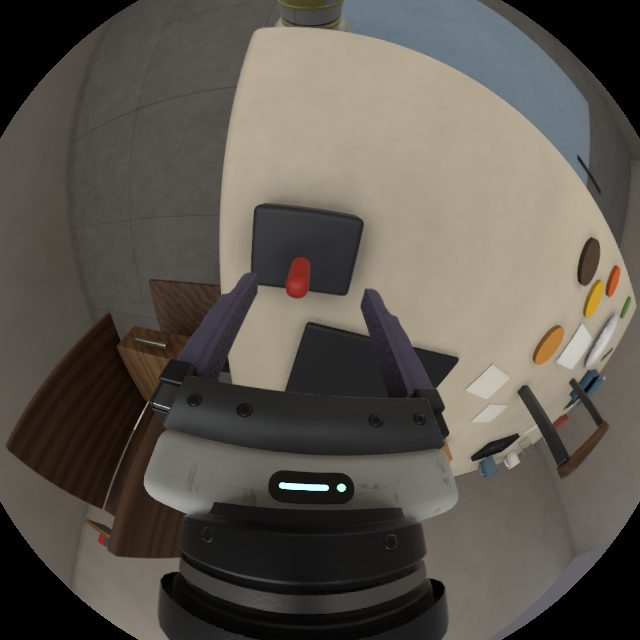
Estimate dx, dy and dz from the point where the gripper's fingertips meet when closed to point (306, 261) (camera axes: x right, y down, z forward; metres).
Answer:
(-0.003, -0.019, -0.011)

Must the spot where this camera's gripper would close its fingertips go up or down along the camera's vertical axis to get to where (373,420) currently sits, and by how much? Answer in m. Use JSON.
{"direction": "down", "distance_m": 0.051}

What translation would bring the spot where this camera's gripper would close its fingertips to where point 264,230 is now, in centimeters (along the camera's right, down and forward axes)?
(-4.2, -5.6, 1.4)

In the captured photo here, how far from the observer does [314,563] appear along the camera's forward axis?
18mm

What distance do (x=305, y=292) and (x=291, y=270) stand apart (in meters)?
0.021

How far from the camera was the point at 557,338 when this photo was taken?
29.8 cm

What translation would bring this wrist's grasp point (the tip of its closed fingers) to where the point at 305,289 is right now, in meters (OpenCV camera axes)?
(-0.001, 0.005, -0.038)

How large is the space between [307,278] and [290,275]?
0.011m

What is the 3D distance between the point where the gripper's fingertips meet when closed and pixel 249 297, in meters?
0.048

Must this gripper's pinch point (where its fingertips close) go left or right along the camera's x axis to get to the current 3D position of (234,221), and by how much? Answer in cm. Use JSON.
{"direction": "left", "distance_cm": 8.3}

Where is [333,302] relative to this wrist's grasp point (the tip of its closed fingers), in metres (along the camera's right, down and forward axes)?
(0.023, 0.002, 0.096)

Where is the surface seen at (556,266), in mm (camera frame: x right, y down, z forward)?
(416, -94, 221)

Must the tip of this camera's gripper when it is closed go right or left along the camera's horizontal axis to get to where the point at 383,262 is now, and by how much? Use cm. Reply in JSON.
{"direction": "right", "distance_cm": 7.8}

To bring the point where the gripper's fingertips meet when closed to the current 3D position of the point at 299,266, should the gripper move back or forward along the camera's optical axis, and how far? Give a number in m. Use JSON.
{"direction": "back", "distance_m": 0.024}

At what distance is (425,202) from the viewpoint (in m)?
0.195

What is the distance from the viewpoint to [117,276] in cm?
92.1

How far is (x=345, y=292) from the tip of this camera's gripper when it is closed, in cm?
6.0

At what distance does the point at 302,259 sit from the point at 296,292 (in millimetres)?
40

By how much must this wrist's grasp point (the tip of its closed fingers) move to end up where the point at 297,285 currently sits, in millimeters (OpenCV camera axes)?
(-6, 3, -41)

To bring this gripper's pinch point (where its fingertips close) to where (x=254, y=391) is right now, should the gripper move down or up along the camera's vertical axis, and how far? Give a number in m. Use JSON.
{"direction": "down", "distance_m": 0.044}
